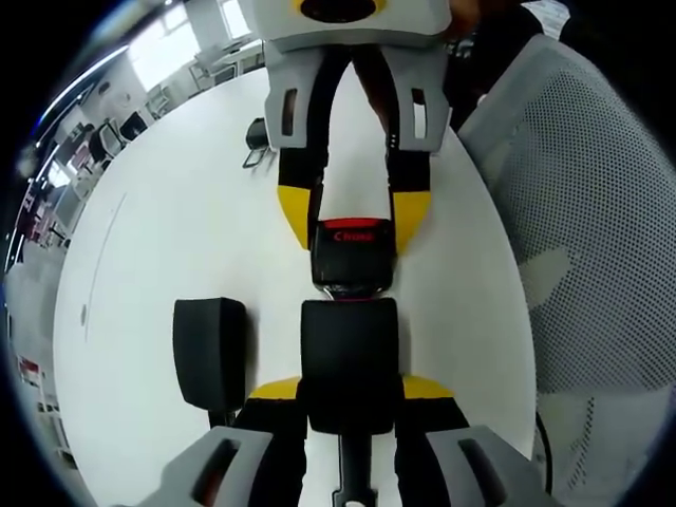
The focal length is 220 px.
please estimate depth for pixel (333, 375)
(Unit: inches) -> ~3.9 inches.
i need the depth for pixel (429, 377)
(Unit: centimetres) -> ~12.0 centimetres.
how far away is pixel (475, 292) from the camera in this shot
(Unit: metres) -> ~0.137 metres.
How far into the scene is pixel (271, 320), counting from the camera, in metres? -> ~0.141 metres.
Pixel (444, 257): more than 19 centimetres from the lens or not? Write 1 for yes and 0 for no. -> 0
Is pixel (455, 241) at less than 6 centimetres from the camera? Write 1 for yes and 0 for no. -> 0
